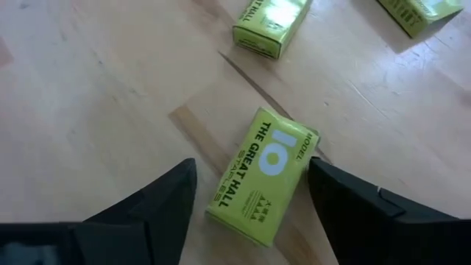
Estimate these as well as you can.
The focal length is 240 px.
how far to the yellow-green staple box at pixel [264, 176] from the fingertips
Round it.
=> 2 centimeters.
